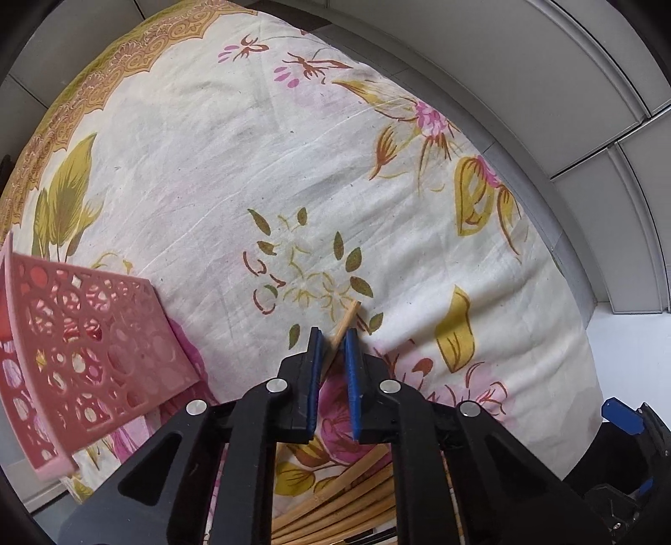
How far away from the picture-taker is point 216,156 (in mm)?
152

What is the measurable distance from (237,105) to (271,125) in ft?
0.131

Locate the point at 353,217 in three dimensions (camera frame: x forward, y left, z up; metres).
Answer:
(0.151, -0.011, 0.034)

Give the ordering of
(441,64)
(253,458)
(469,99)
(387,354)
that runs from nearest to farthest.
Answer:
(253,458), (387,354), (441,64), (469,99)

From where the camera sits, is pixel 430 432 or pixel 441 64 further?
pixel 441 64

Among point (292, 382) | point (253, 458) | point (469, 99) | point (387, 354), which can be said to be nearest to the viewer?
point (253, 458)

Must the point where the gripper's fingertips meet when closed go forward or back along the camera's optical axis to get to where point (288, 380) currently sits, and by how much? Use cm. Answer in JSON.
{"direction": "back", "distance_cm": 3.9}

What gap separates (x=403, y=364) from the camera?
13.9 cm

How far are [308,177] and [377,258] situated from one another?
6.5 centimetres

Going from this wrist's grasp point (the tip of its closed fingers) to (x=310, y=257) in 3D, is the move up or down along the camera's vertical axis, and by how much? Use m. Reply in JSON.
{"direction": "up", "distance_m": 0.044}

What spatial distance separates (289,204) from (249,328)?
0.077 metres

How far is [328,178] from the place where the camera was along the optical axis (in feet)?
0.502

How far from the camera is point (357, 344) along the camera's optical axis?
12.1 centimetres

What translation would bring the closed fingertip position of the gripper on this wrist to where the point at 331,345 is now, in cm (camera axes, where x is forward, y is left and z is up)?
(1.0, 0.2, -0.5)

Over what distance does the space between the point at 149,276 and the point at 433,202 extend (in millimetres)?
194

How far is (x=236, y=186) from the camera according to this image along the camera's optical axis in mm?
151

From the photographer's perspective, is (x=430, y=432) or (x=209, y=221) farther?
(x=209, y=221)

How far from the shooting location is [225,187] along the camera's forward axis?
15.0cm

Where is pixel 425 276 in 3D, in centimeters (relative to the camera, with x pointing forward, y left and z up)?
(14.8, -5.4, -0.1)

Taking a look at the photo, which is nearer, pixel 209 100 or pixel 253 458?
pixel 253 458

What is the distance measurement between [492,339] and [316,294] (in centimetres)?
11.8

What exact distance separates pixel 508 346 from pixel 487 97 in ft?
1.843

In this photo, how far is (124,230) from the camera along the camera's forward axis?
143 mm

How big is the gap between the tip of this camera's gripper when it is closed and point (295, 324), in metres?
0.027

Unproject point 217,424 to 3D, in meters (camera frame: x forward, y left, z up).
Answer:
(0.068, 0.039, -0.050)

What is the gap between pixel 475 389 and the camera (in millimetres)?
141

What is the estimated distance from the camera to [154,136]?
0.151 meters
